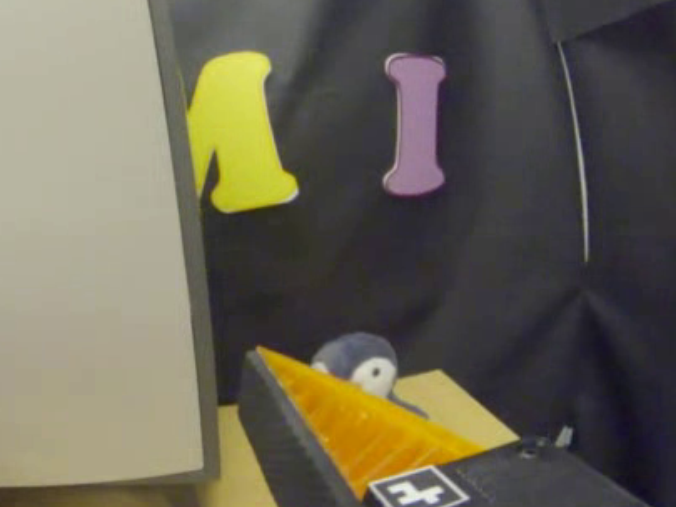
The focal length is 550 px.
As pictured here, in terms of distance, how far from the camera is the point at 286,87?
0.939 meters

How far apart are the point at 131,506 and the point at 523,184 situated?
976 mm

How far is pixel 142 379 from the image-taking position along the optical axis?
1.435ft

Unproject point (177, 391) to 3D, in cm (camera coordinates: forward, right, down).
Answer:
(45.5, -13.2, 14.3)

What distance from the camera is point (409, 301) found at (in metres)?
1.130

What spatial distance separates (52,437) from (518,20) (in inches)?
45.90

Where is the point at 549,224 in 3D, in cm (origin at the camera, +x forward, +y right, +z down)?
(115.4, 49.1, -4.6)

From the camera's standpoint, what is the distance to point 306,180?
0.992 meters

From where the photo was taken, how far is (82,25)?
14.19 inches

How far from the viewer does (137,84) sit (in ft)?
1.278

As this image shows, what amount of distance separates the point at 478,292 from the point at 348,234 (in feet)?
1.157

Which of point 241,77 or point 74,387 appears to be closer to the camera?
point 74,387

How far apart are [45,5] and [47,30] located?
0.027 meters

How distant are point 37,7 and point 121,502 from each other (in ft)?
2.039

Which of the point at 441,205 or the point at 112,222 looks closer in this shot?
the point at 112,222

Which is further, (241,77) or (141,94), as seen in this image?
(241,77)

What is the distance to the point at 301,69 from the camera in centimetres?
93.9

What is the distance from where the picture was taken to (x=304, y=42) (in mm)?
930

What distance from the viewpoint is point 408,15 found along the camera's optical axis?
0.984 metres

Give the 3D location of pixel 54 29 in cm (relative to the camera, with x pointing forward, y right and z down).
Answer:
(35.1, -22.0, -20.7)

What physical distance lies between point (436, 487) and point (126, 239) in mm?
375
